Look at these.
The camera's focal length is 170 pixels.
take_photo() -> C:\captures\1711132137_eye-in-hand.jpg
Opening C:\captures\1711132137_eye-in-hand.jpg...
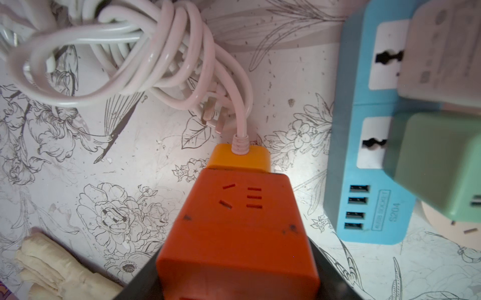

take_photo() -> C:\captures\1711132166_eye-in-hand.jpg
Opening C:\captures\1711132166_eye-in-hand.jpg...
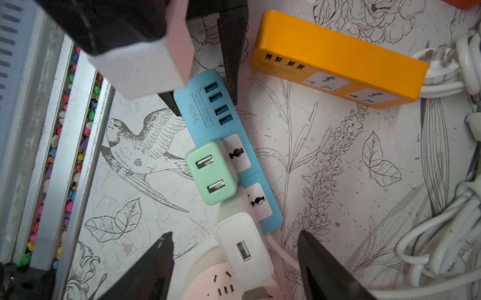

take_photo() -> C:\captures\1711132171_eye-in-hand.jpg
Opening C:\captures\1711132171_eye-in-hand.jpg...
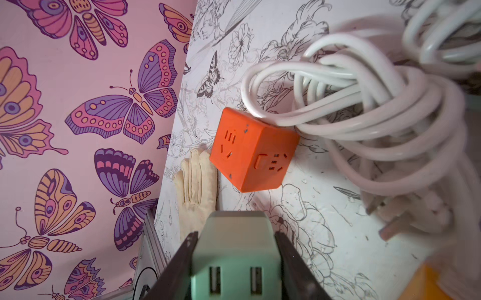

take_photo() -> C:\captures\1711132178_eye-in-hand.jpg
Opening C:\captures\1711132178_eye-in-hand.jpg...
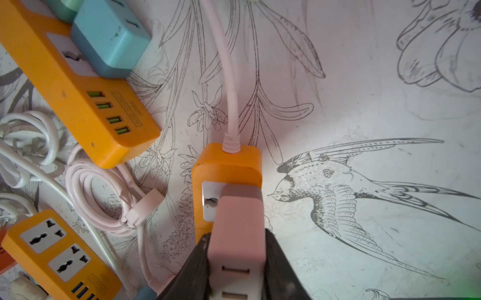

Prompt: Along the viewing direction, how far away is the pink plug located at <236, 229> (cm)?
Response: about 7.9 cm

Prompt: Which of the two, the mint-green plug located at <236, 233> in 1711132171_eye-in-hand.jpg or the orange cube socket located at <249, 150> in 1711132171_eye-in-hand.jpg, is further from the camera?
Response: the orange cube socket

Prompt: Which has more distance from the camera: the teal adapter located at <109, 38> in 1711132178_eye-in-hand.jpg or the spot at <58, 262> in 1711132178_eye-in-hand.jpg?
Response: the spot at <58, 262> in 1711132178_eye-in-hand.jpg

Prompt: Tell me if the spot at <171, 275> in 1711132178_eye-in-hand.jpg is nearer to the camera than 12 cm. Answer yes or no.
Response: no

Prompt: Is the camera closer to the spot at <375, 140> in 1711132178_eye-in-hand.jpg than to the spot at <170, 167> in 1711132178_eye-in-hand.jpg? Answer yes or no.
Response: yes

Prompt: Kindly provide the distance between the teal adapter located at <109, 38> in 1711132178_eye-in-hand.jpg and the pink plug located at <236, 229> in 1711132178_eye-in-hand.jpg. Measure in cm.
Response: about 15.0 cm

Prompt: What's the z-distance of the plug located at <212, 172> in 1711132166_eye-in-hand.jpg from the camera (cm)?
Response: about 12.5 cm

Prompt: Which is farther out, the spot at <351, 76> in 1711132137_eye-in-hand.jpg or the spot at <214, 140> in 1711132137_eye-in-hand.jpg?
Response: the spot at <214, 140> in 1711132137_eye-in-hand.jpg

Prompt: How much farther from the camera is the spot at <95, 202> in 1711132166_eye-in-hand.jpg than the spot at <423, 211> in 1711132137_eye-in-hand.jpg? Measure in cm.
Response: 6.8 cm

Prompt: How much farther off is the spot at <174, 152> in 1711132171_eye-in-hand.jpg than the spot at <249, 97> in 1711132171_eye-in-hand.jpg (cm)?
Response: about 27.2 cm

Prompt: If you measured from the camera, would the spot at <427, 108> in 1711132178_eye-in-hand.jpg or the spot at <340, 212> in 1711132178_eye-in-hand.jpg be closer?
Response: the spot at <427, 108> in 1711132178_eye-in-hand.jpg

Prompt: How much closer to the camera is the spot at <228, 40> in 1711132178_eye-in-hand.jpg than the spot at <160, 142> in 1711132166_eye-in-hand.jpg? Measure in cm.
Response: 6.3 cm

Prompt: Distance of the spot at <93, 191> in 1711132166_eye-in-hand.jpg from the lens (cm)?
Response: about 19.0 cm

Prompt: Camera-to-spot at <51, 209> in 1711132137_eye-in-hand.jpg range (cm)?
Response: about 24.3 cm

